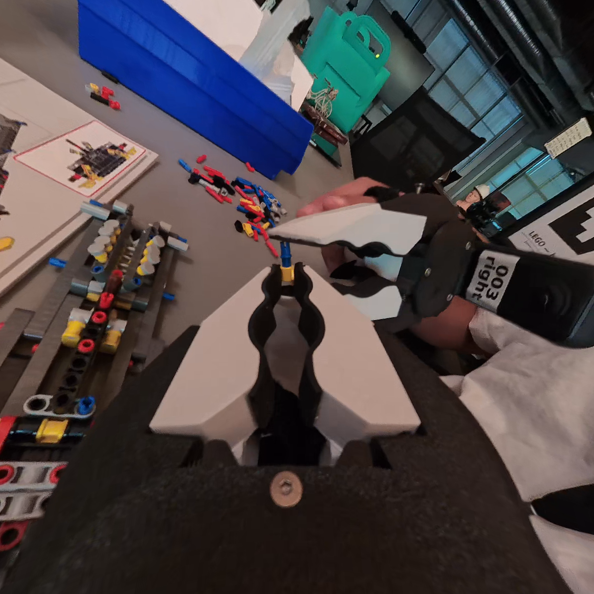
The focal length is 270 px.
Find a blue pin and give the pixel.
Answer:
(284, 250)

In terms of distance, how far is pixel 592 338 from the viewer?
143 mm

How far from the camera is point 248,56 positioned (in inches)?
12.27

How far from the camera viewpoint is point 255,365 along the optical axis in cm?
7.9

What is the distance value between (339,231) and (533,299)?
12.4 cm

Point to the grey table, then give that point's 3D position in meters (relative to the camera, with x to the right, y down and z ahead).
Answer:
(195, 196), at (-0.112, -0.109, 0.292)

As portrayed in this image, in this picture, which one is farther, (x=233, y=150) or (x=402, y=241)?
(x=233, y=150)

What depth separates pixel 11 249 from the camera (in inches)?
5.87

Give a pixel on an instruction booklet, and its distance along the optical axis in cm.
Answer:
(39, 189), 18.2 cm

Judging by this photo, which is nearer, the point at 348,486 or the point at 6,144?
the point at 348,486

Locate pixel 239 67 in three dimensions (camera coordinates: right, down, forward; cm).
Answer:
(-6.9, -26.8, 31.8)

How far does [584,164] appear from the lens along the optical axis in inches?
193.84

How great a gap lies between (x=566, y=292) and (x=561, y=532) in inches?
7.25

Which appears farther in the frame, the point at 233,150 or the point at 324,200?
the point at 233,150

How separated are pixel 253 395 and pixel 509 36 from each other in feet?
22.730

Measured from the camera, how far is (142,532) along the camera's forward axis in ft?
0.141

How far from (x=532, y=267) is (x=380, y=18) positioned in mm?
6905

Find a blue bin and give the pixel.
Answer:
(185, 71)

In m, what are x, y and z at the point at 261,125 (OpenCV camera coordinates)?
(-0.051, -0.233, 0.370)

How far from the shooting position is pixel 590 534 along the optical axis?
0.184 meters

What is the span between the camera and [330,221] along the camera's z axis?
0.142 m
